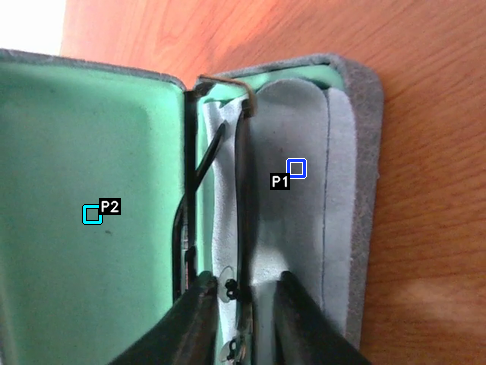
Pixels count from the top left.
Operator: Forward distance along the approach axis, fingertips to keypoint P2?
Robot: 1 centimetre.
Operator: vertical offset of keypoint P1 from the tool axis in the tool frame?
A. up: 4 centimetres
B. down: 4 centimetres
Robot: A
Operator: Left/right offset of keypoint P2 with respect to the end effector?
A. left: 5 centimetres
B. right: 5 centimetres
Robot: A
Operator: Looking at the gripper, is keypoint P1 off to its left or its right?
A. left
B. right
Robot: B
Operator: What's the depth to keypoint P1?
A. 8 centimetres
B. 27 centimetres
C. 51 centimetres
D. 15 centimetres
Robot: A
